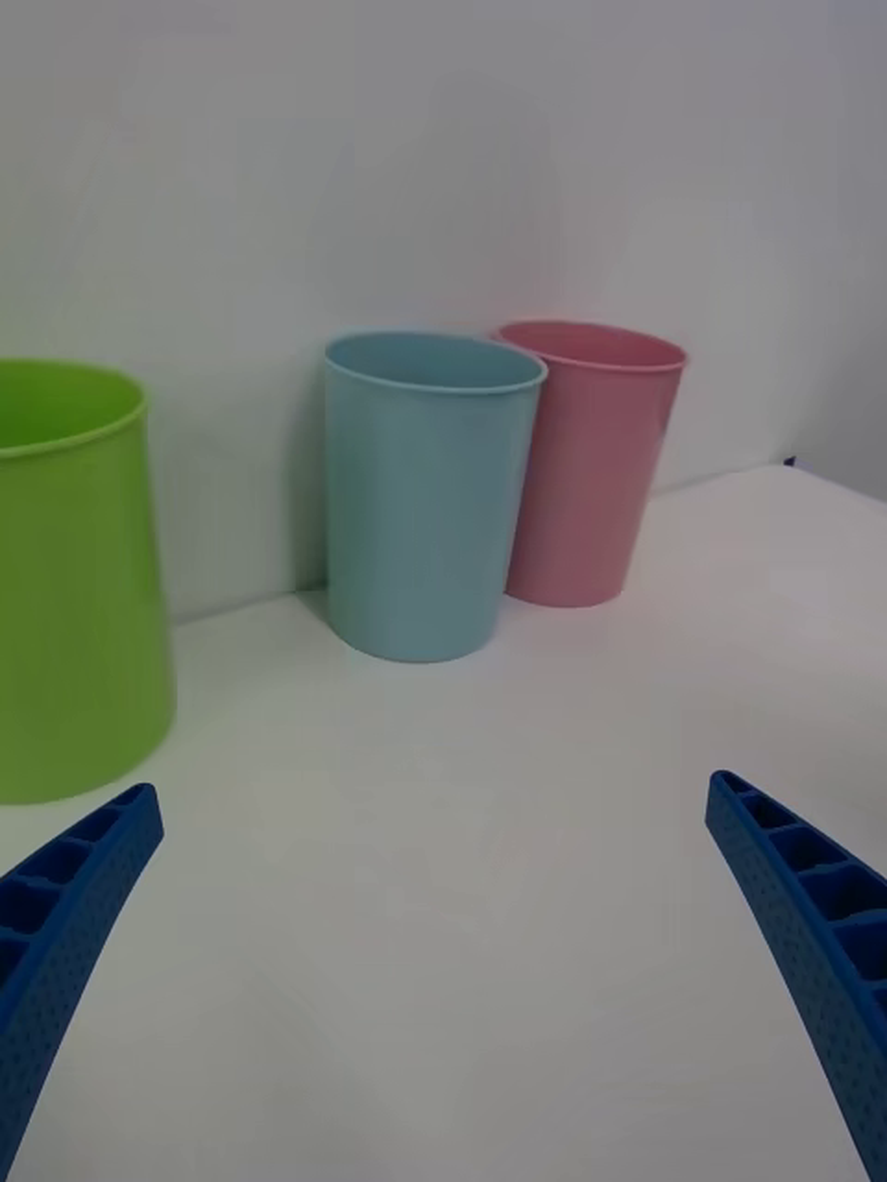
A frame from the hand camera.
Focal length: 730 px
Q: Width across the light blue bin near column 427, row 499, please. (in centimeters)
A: About 14.8 cm
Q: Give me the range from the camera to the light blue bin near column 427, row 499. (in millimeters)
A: About 512 mm
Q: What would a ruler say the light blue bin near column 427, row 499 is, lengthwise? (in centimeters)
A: About 26.9 cm
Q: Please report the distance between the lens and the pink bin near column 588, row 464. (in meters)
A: About 0.601 m
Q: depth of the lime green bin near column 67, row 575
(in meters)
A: About 0.378 m
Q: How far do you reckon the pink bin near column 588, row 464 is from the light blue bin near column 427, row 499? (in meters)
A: About 0.164 m
